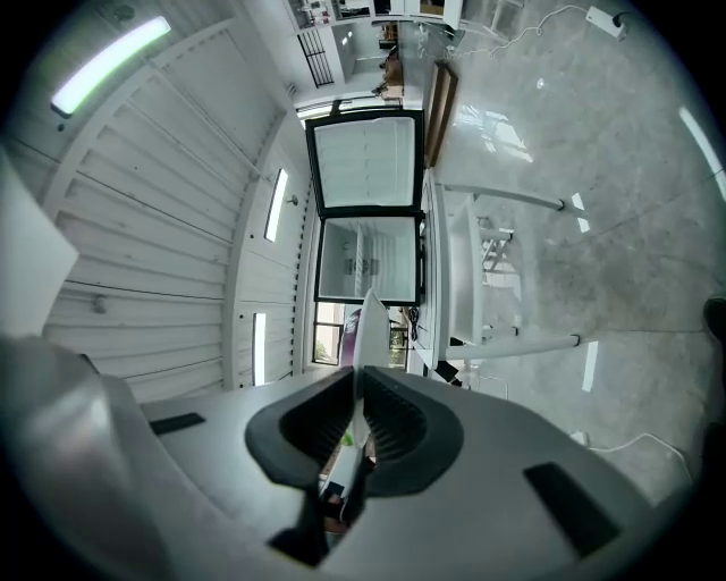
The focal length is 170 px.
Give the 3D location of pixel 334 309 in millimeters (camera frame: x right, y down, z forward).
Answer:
(-632, 509, 3858)

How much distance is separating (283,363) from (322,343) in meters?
0.979

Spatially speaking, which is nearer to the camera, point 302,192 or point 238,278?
point 238,278

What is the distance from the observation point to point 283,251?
3.146 meters

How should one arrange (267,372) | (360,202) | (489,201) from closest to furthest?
(360,202) → (489,201) → (267,372)

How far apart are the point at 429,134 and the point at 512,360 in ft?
12.464

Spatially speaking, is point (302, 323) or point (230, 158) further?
point (302, 323)

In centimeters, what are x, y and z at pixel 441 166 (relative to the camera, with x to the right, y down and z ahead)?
(140.5, -212.1, 248.6)

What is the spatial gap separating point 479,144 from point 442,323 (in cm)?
201.3

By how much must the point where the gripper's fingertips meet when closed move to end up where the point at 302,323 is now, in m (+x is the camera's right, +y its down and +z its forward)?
(-1.315, 0.771, 3.548)

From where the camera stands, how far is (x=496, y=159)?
3.504 ft

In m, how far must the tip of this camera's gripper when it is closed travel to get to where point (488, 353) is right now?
0.694

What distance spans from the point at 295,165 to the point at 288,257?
203.0cm

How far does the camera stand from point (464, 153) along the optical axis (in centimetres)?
163.7

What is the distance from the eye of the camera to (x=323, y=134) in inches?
21.32

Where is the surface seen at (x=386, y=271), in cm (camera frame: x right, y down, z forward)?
(13.6, -8.5, 94.5)

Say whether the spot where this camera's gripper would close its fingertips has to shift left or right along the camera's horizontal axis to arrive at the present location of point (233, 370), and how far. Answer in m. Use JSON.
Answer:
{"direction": "left", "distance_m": 1.606}

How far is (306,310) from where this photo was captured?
3.773 meters

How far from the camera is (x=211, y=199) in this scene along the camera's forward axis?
1.500 meters

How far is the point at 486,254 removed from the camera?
1.356 m

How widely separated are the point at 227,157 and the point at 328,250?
2.283 m

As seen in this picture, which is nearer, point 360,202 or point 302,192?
point 360,202

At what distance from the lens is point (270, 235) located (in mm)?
2186

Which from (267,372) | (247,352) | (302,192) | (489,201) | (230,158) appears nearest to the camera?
(489,201)

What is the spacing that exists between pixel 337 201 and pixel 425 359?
76.3cm

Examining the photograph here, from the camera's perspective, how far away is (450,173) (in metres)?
2.138

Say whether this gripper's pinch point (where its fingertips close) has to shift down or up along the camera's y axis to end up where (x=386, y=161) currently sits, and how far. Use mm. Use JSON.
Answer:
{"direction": "up", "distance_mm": 551}
